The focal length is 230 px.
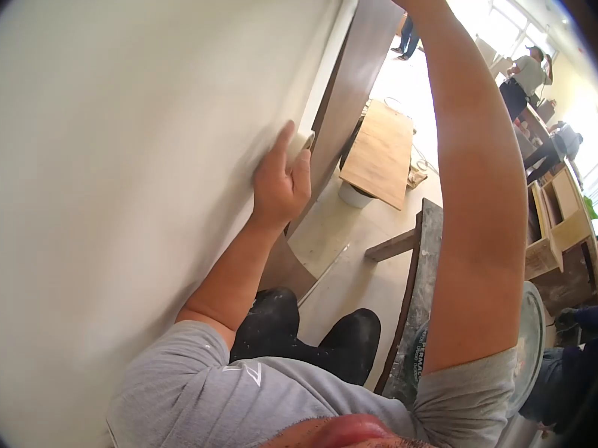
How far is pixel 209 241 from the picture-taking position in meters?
0.345

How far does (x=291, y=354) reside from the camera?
495mm

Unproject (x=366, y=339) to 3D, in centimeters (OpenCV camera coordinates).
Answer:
(20.0, 33.3, 58.5)

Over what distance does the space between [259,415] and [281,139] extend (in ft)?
1.062

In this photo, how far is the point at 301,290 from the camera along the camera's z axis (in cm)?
97.3

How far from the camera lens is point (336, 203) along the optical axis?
1180mm

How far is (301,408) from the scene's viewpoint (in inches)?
7.53

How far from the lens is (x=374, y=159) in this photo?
0.810m

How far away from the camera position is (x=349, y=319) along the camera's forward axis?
655 millimetres

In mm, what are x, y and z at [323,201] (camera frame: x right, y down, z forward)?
(126, -118, 1185)

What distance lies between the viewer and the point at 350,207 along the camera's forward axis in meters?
1.192

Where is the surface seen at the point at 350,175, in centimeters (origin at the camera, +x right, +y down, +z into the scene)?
(17.9, -16.6, 77.1)

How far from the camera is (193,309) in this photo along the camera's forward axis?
32.4cm

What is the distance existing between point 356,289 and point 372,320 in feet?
1.207

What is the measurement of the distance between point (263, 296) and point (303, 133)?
20.74 inches

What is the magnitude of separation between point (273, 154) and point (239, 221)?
6.06 inches
